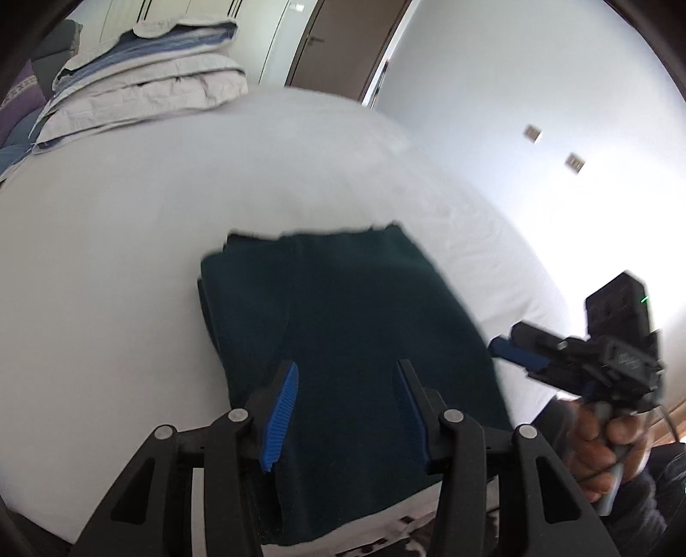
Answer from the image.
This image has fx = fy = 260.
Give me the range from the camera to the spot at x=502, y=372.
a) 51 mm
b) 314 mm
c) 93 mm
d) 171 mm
b)
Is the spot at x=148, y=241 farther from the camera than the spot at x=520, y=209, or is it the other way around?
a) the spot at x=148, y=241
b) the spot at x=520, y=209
b)
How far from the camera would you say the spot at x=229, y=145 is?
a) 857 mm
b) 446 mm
b)
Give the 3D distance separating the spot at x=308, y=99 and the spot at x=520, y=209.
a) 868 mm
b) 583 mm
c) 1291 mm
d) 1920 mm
c)
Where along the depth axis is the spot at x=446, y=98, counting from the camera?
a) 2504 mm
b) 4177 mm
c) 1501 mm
c)
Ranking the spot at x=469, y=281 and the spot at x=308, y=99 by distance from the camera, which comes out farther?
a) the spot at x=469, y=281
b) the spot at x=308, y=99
b)
